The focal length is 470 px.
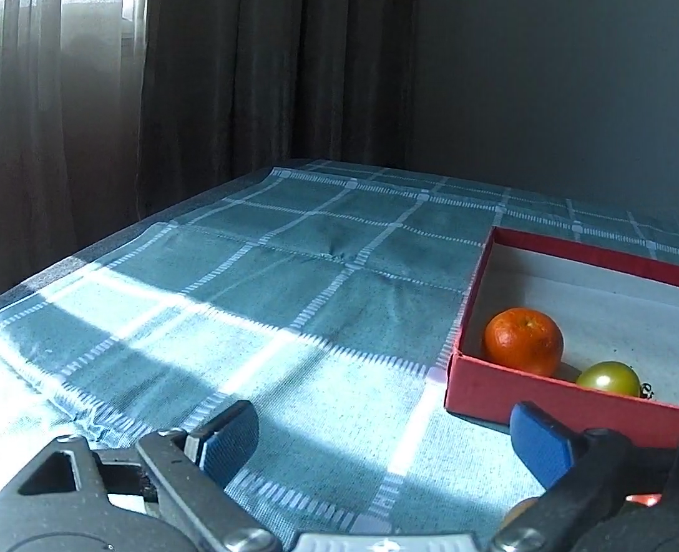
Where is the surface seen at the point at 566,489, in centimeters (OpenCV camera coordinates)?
(4.0, 3.8, 6.9)

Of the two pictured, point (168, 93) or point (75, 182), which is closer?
point (75, 182)

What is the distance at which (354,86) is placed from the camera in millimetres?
1147

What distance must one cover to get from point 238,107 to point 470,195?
1.655 ft

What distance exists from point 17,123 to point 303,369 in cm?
64.1

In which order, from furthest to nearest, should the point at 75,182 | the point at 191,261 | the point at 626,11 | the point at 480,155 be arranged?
the point at 480,155
the point at 626,11
the point at 75,182
the point at 191,261

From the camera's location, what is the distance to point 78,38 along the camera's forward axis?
604mm

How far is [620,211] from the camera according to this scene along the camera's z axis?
0.565 metres

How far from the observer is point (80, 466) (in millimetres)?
78

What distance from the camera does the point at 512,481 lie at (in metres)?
0.174

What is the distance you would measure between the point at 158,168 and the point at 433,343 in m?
0.702

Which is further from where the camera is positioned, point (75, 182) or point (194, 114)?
point (194, 114)

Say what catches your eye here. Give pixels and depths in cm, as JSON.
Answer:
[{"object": "green tomato", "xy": [608, 376], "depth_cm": 18.6}, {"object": "red box", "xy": [635, 419], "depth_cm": 17.2}]

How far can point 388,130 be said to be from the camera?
1296mm

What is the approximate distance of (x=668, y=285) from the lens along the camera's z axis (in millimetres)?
308

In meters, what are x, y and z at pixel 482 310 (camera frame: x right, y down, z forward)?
(0.093, 0.022, 0.295)

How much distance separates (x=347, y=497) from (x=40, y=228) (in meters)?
0.694

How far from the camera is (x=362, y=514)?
0.158m
